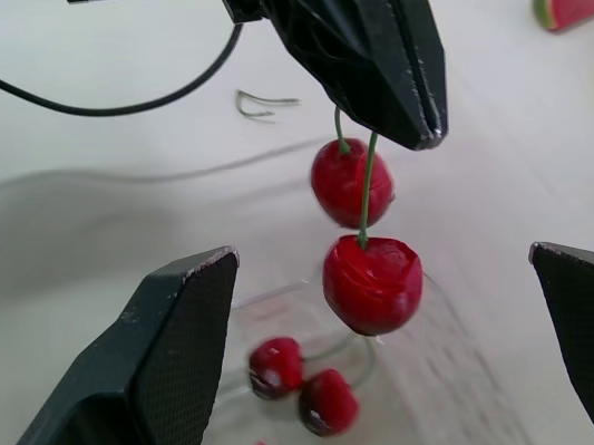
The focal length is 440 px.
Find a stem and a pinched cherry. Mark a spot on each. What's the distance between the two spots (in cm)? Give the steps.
Stem: pixel (362, 239), depth ≈ 11.7 cm
Pinched cherry: pixel (372, 284), depth ≈ 10.8 cm
Gap across the image ≈ 1.1 cm
Depth gap = 11.7 − 10.8 = 0.9 cm
Distance = √(gap across the image² + depth gap²) = √(1.1² + 0.9²) = 1.4 cm
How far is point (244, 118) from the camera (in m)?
0.353
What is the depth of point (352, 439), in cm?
23.1
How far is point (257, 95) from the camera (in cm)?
36.7
